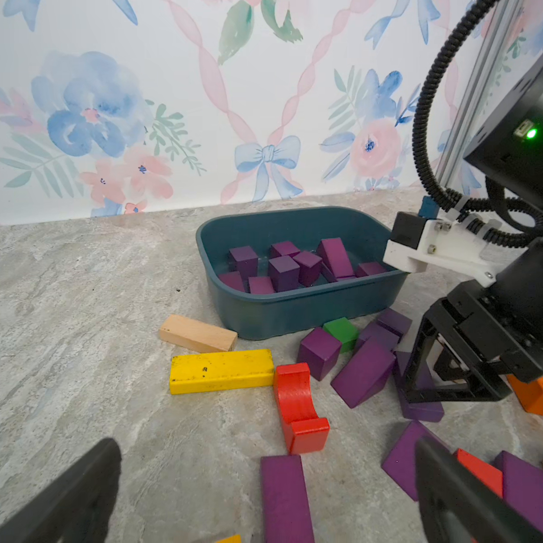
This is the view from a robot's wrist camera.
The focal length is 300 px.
Input: Suppose the lens is sharp at the distance of the green cube near (345, 332). Is the purple brick near (288, 525) blurry from being behind the focus or in front of the focus?
1. in front of the focus
2. behind the focus
Output: 1
Input: If a tape measure were stretched from the yellow bar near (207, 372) to the red arch block near (306, 428), which way would it unroll in the image, left or right?
1. right
2. left
Output: 1
Input: If the yellow bar were pushed directly away from the red arch block near (306, 428), would it move to the left or right in the image?
1. right
2. left
Output: 2
